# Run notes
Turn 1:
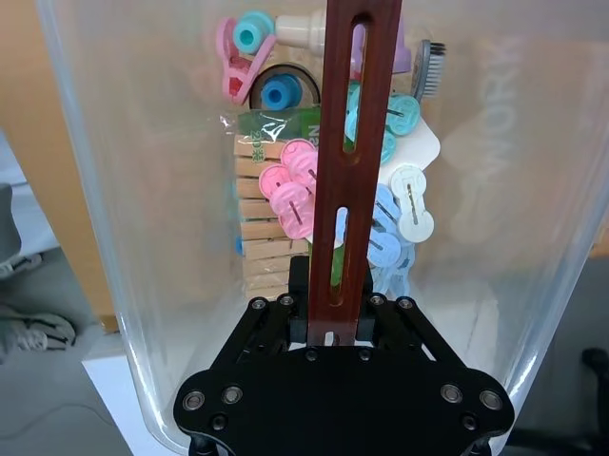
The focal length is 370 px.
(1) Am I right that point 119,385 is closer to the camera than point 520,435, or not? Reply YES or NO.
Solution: YES
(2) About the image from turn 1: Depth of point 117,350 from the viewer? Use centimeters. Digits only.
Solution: 46.4
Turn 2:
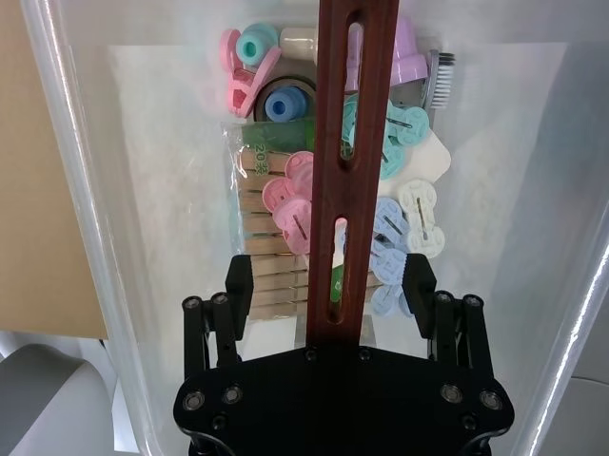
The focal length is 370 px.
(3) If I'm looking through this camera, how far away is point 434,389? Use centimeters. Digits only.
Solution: 11.1
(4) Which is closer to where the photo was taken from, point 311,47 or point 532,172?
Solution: point 311,47
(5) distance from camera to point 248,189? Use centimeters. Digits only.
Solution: 23.9
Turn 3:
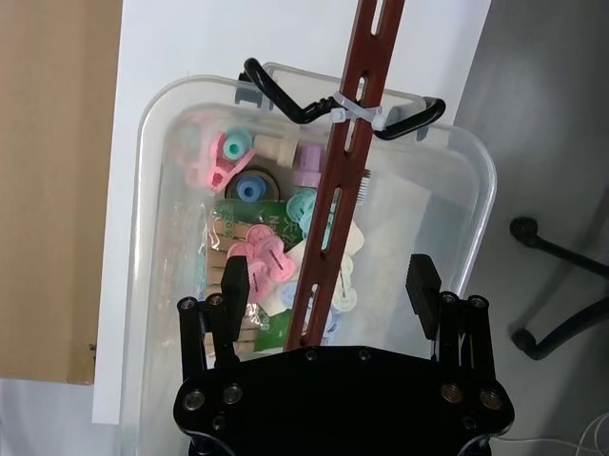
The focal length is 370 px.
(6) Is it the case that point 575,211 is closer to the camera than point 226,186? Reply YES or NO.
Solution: NO
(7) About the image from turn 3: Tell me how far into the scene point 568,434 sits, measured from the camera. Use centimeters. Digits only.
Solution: 131.3
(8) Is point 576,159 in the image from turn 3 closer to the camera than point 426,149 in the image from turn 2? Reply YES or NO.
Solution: NO
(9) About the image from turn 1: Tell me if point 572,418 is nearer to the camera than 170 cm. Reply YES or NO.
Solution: YES
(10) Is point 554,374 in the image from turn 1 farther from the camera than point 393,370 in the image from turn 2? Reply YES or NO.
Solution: YES
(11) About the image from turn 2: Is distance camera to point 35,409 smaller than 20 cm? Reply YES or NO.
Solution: NO
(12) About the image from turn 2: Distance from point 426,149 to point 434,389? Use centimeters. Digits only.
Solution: 16.5
